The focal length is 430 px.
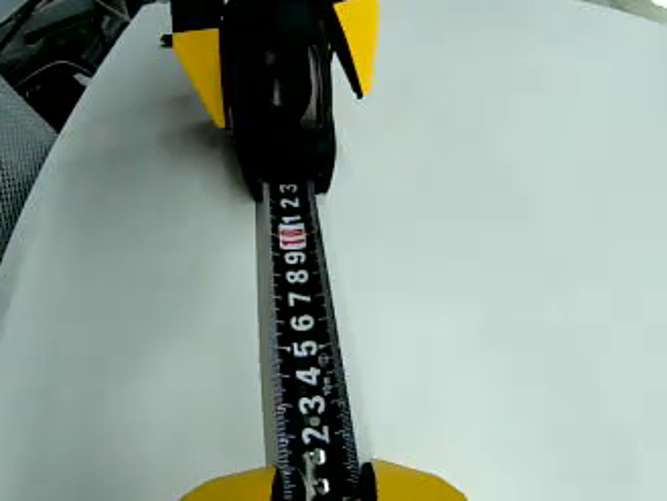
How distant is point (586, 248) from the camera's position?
17.8cm

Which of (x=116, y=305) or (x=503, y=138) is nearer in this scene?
(x=116, y=305)

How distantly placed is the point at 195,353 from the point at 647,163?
0.916 ft

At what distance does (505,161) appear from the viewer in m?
0.213

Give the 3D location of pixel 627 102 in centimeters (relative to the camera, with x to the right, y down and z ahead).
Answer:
(23.2, -11.7, 26.6)

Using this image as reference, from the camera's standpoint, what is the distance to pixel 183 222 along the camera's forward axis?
19.1cm

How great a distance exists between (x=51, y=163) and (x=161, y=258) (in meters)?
0.126

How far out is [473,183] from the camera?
0.204m

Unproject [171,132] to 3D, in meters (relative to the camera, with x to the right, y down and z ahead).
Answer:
(-0.095, -0.069, 0.233)

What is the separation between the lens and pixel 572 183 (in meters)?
0.204

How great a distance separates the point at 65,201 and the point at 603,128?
0.334 metres

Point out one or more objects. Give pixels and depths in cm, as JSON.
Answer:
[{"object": "blade", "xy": [299, 329], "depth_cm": 14.7}, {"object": "case", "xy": [276, 104], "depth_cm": 17.8}]

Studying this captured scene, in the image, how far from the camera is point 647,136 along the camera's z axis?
0.779 ft

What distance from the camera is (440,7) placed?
381mm

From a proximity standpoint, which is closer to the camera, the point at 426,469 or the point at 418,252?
the point at 426,469

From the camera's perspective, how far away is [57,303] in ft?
0.537

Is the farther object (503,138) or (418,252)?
(503,138)

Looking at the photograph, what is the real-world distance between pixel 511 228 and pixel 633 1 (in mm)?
4766
